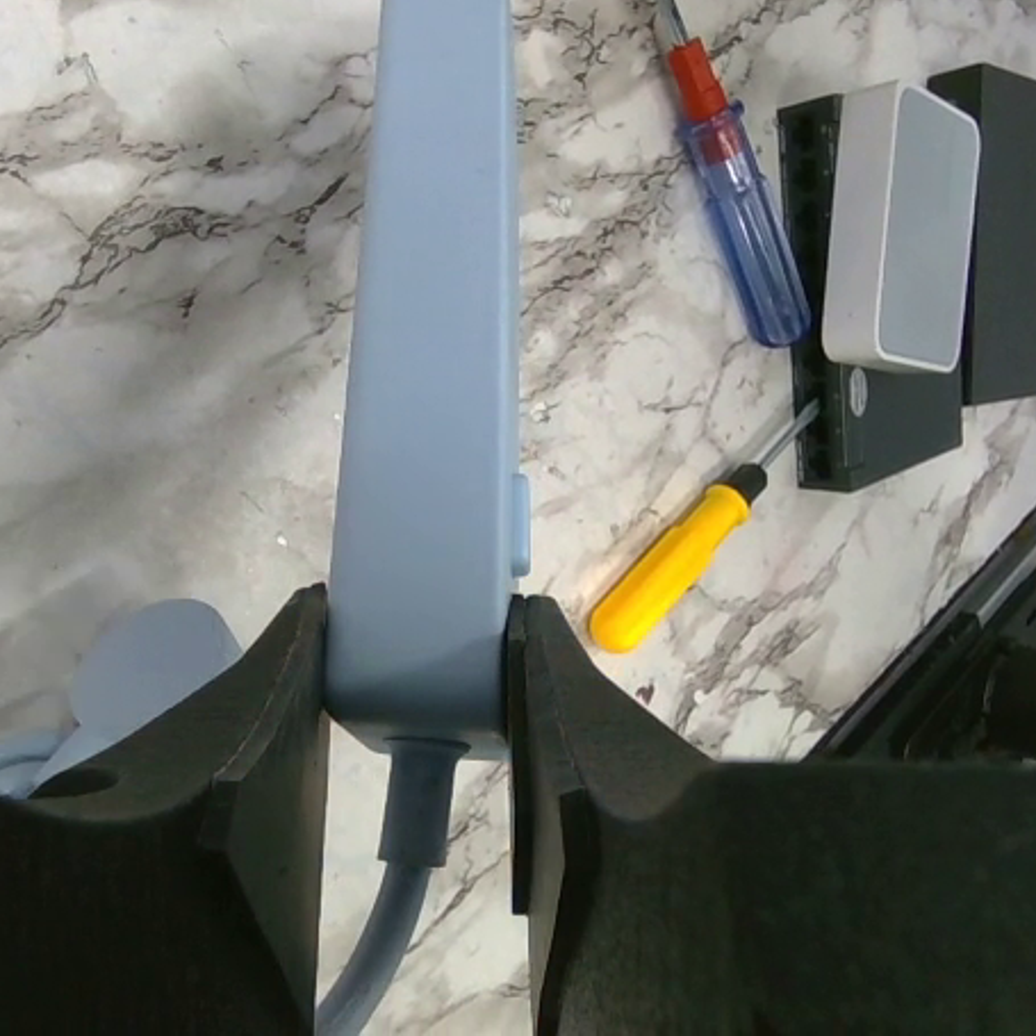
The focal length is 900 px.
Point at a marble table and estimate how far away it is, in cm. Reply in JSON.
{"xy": [78, 285], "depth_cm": 20.9}
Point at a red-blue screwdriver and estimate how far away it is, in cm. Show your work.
Position in the image: (727, 171)
Edge pixels: (690, 153), (744, 134)
Apparent size = sqrt((744 - 690)^2 + (153 - 134)^2) = 57 px
True size ≈ 1.9 cm
Depth = focal length * true size / apparent size = 900 * 1.9 / 57 = 30.0 cm
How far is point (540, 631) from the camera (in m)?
0.12
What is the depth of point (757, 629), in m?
0.39
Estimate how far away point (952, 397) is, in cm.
41.8
